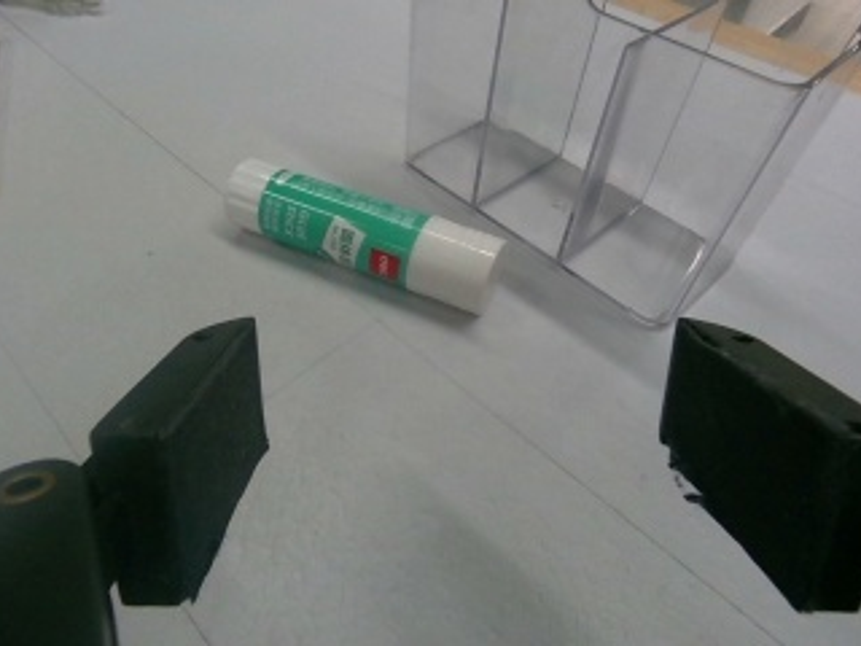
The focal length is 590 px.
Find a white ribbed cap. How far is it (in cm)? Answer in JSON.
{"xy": [254, 170], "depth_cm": 20.1}
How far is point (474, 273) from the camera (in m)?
0.181
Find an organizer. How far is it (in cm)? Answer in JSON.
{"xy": [614, 117], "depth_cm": 16.7}
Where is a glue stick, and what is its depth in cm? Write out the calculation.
Position in the image: (402, 246)
Edge pixels: (230, 185), (494, 278)
Size in the image = √((494 - 230)² + (278 - 185)²) = 280 px
Real size ≈ 9.6 cm
Depth = focal length · real size / size in the image = 590 · 9.6 / 280 = 20.2 cm
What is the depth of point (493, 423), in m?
0.170
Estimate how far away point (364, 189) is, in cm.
23.9
